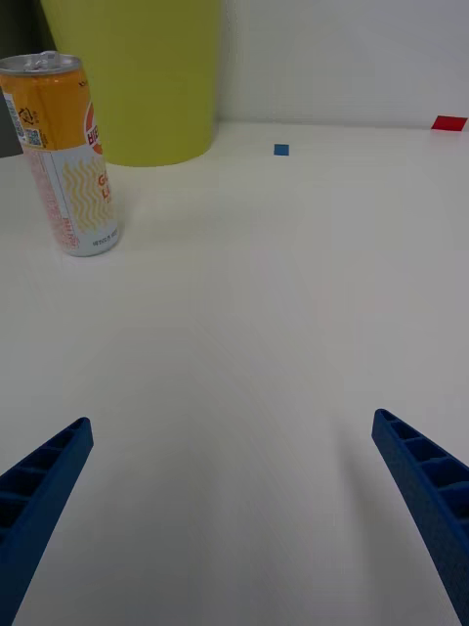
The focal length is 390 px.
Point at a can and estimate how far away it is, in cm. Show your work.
Location: (71, 157)
Edge pixels: (28, 162), (101, 144)
Span in pixels = sqrt((101 - 28)^2 + (162 - 144)^2) = 75 px
Actual span ≈ 5.1 cm
Depth = focal length * actual span / span in pixels = 390 * 5.1 / 75 = 26.5 cm
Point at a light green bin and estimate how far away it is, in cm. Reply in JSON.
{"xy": [147, 73], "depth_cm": 37.9}
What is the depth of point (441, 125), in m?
0.567
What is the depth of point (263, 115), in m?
0.568
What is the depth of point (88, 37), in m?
0.354
